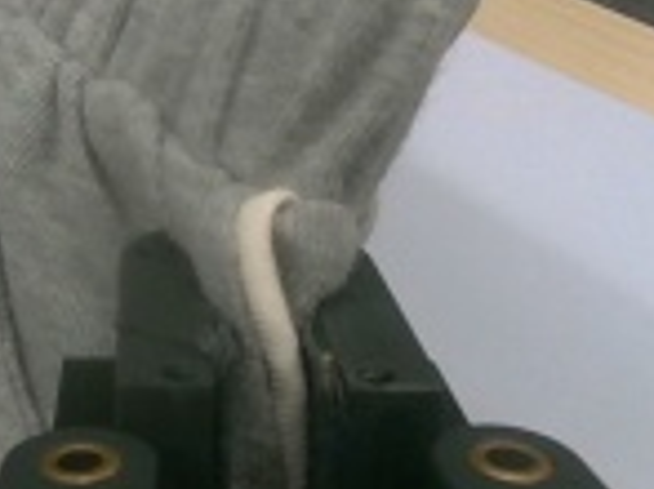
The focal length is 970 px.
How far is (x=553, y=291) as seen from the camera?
296 millimetres

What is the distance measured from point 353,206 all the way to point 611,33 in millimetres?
347

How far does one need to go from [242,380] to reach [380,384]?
1.7 cm

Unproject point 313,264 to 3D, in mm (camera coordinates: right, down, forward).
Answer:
(-2, 2, 97)

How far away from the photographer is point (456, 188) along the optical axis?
1.051ft

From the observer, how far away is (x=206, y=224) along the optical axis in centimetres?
10.2

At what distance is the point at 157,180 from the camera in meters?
0.11

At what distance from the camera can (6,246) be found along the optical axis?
0.12 m

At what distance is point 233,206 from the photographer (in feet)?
0.34

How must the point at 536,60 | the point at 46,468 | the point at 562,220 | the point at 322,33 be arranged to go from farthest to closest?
the point at 536,60 → the point at 562,220 → the point at 322,33 → the point at 46,468

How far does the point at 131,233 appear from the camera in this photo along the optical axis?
0.12 metres

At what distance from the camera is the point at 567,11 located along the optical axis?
435 millimetres

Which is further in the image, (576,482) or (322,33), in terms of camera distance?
(322,33)

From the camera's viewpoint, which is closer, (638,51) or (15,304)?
(15,304)

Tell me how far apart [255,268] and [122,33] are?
49 mm

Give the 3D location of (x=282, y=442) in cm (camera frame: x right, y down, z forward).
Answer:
(-0.4, 1.8, 8.9)

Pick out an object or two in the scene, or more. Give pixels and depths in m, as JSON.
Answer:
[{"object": "white drawstring", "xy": [264, 268], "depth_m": 0.095}]

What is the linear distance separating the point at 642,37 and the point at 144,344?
38.5 centimetres
